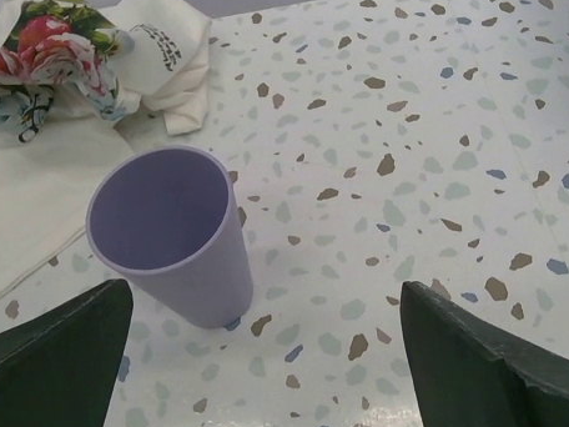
camera to the spot at x=327, y=25 distance pls
(A) 95.8 centimetres
(B) 53.8 centimetres
B

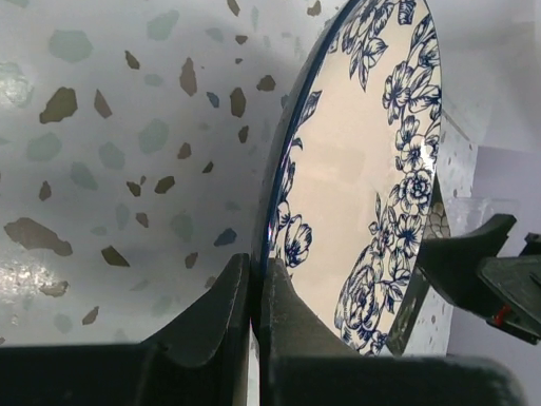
camera to the spot at x=239, y=182 distance pls
(A) 3.1 centimetres
(B) 27.6 centimetres
(C) 6.4 centimetres
(D) 13.3 centimetres
B

